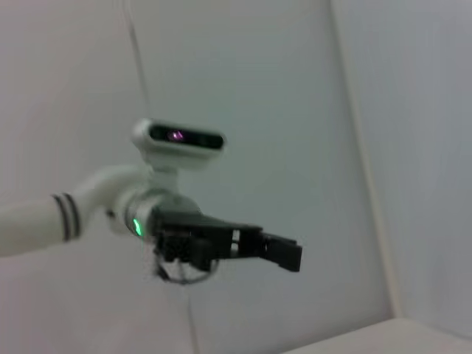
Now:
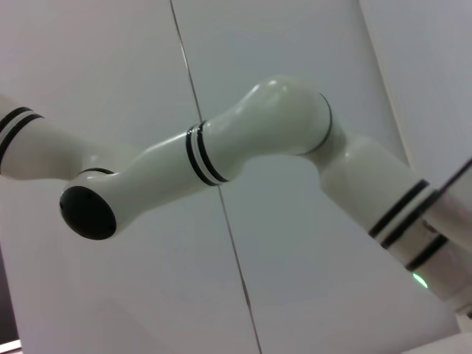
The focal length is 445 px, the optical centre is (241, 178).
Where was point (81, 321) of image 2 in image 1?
[8, 304]
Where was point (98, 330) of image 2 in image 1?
[26, 312]
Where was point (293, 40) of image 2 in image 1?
[250, 12]
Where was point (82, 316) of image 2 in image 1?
[8, 298]
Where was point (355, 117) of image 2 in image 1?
[310, 98]
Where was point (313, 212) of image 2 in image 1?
[260, 196]
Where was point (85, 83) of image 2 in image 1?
[16, 47]
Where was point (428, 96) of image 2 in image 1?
[384, 82]
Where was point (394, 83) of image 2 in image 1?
[352, 65]
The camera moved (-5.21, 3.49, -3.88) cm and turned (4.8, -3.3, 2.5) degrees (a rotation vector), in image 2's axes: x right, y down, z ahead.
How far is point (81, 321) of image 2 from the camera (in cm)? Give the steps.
In image 1: (8, 304)
Lens distortion: small
With the camera's turn undone = (8, 304) rotated by (-4.8, 3.3, -2.5) degrees = (40, 351)
Shift in x = 40 − 81 = -41 px
Pixels from centre = 40 − 241 = -201 px
Depth = (focal length × move right − pixels from centre × move ahead) ÷ shift = (445 × (-5.21) − (-201) × (-3.88)) ÷ (-41) = (-2318.45 − 779.88) ÷ (-41) = -3098.33 ÷ (-41) = 75.6 cm
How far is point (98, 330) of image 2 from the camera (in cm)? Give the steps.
In image 1: (26, 312)
Lens distortion: small
With the camera's turn undone = (26, 312) rotated by (-4.8, 3.3, -2.5) degrees = (58, 359)
Shift in x = 58 − 98 = -40 px
Pixels from centre = 58 − 241 = -183 px
Depth = (focal length × move right − pixels from centre × move ahead) ÷ shift = (445 × (-5.21) − (-183) × (-3.88)) ÷ (-40) = (-2318.45 − 710.04) ÷ (-40) = -3028.49 ÷ (-40) = 75.7 cm
